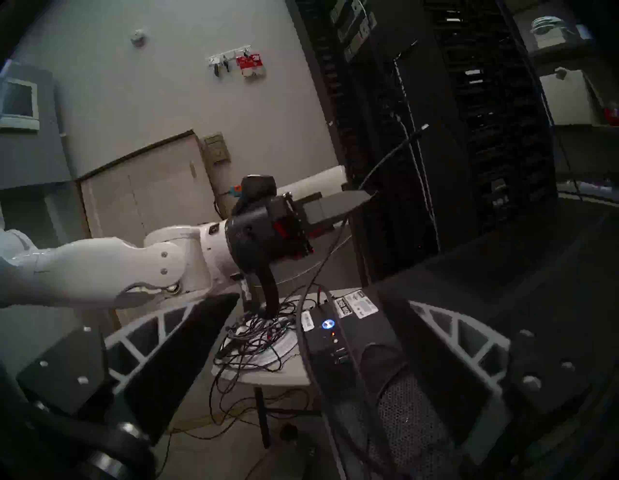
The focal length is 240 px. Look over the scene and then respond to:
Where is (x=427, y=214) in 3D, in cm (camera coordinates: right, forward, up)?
(62.3, 117.0, 10.2)

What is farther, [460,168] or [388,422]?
[460,168]

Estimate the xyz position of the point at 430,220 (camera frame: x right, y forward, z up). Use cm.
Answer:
(64.5, 118.0, 7.3)

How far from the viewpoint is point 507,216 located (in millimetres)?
445

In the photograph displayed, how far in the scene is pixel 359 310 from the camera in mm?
340

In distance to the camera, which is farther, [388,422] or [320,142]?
[320,142]

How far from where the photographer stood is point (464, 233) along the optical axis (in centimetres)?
48.1

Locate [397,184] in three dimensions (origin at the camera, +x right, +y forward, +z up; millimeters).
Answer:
(432, 1089, 235)

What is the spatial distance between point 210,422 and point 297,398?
0.44 metres

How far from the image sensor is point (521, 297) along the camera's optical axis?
0.24 meters

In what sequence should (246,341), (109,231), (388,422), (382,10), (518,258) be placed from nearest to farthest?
(388,422)
(518,258)
(382,10)
(246,341)
(109,231)

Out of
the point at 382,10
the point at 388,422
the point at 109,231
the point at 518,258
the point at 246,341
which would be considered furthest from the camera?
the point at 109,231

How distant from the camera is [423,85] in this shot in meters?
0.44

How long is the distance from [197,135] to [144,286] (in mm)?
979

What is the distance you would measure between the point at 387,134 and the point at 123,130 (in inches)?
47.83

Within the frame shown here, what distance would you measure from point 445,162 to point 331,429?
0.50m

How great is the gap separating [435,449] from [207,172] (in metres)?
1.07

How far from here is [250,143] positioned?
1.07 metres

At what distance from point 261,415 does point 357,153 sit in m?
1.13

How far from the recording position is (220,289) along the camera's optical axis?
10.76 inches

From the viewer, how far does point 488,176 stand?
16.77 inches

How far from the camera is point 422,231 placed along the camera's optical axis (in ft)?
3.85
